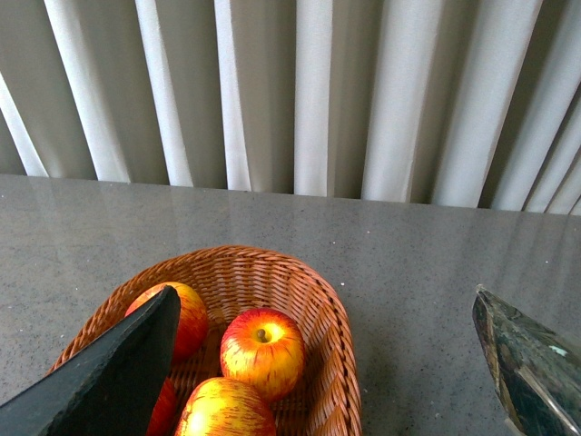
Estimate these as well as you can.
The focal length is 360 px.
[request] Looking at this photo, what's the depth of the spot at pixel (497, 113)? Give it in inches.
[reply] 22.3 in
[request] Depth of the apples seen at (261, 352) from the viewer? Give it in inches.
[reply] 10.9 in
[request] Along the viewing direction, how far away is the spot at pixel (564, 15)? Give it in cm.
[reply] 50.6 cm
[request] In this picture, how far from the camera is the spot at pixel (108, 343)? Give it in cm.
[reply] 7.4 cm
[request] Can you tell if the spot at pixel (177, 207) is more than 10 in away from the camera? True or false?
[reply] true
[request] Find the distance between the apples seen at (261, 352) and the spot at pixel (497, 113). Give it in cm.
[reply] 52.9 cm
